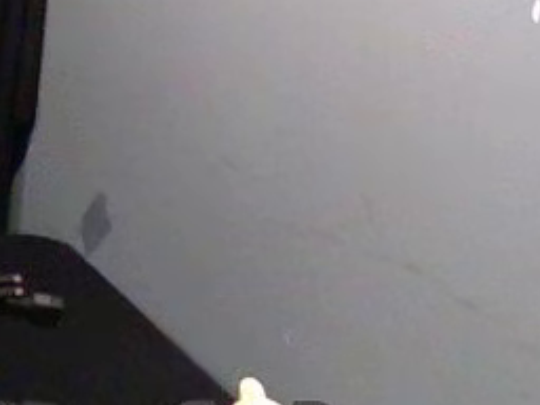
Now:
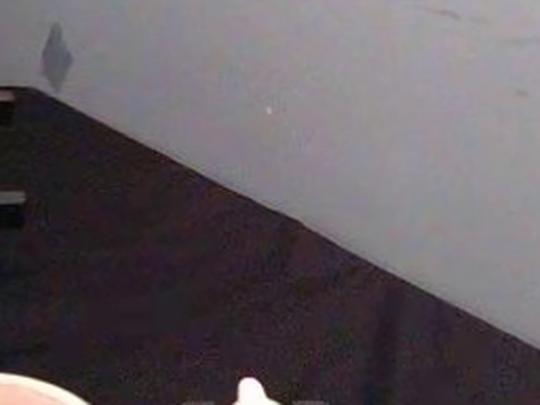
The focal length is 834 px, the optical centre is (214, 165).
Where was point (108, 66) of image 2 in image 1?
[143, 247]
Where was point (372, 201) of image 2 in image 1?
out of view
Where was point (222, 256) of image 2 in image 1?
out of view
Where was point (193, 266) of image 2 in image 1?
out of view
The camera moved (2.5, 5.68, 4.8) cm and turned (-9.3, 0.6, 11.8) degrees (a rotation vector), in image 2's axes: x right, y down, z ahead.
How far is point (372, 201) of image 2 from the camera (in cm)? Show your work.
In image 1: out of view, so can't triangulate
Depth ≈ 56.2 cm
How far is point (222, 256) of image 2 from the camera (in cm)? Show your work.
In image 1: out of view, so can't triangulate
Depth ≈ 57.1 cm
